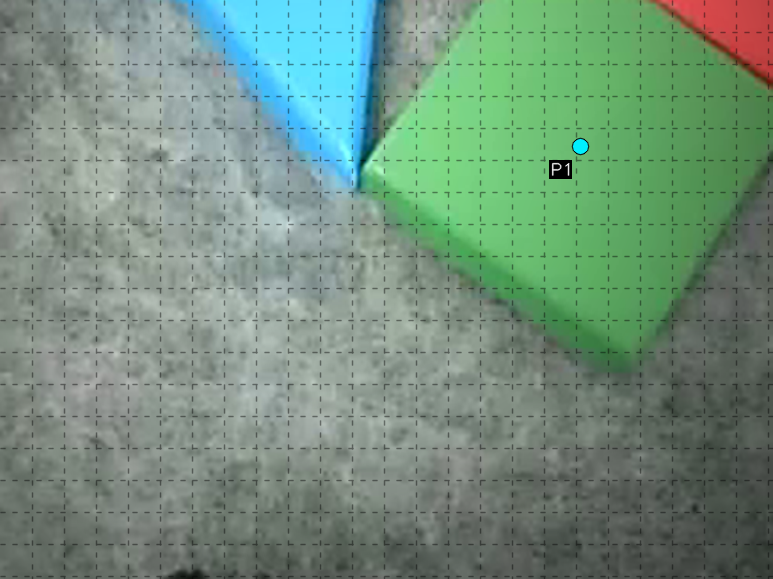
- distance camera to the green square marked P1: 14.4 cm
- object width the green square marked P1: 3.5 cm
